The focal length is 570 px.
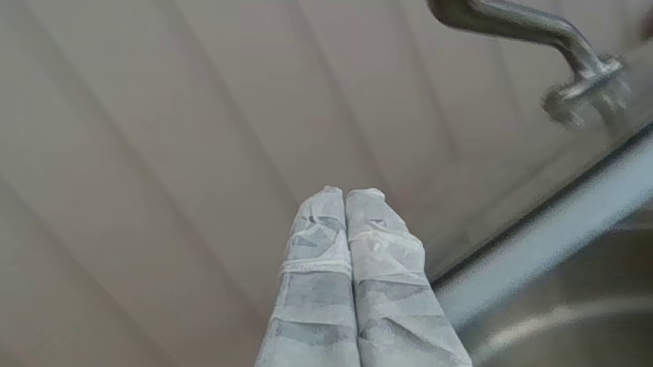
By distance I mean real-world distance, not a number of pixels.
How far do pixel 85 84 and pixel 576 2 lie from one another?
427mm

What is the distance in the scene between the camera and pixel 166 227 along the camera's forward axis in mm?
392

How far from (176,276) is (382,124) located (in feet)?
0.66

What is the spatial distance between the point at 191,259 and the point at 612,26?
0.45 m

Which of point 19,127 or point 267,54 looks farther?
point 267,54

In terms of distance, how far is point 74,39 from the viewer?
1.108 feet

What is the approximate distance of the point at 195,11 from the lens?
37.0 cm

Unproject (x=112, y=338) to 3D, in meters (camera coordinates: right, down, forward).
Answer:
(-0.153, 0.111, 0.390)

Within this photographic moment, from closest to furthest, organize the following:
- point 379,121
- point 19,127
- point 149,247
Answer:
point 19,127 → point 149,247 → point 379,121

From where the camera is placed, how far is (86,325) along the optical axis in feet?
1.24

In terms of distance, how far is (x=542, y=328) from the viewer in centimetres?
43.5

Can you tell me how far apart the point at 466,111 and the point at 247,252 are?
225 mm

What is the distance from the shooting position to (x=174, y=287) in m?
0.41

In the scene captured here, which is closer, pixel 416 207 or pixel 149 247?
pixel 149 247

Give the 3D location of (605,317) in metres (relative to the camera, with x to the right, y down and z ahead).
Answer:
(0.209, 0.102, 0.429)

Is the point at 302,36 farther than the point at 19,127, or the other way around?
the point at 302,36

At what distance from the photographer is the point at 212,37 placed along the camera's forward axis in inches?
14.94

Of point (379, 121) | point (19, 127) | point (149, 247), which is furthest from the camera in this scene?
point (379, 121)

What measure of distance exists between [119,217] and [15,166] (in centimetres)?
7.1

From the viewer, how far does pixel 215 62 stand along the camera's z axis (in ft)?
1.26

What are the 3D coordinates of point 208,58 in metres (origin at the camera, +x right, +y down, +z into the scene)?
(-0.078, -0.082, 0.381)

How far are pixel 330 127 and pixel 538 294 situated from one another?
0.669ft

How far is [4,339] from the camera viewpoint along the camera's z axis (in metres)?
0.35
